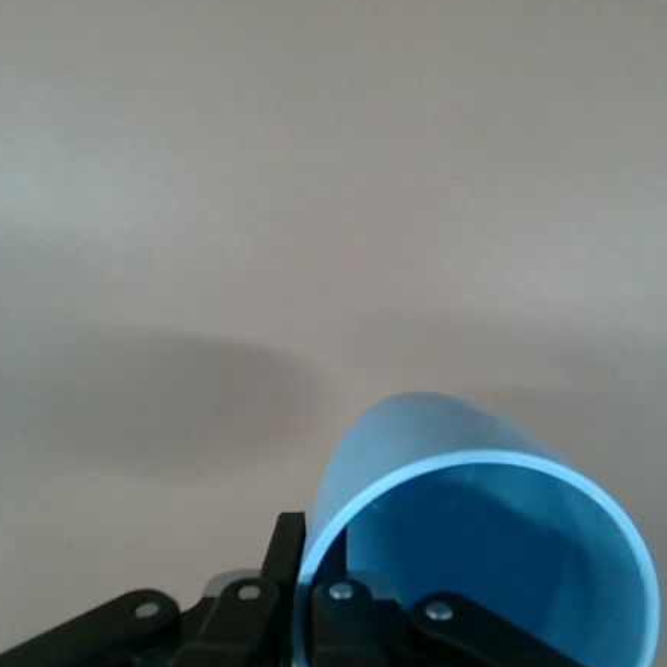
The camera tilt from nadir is 6 degrees.
